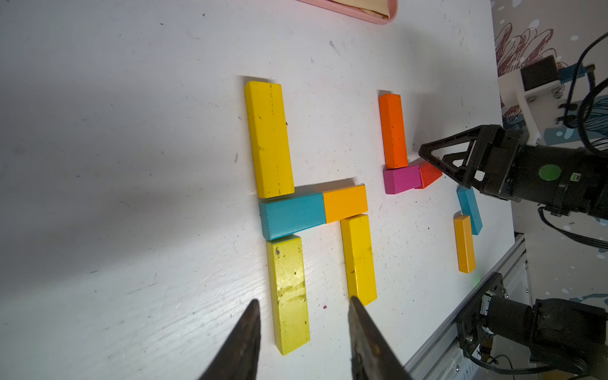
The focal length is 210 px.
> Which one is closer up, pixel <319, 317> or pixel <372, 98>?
Pixel <319, 317>.
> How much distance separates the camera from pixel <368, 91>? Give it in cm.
26.7 centimeters.
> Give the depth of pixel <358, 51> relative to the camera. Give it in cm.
26.1 centimeters.
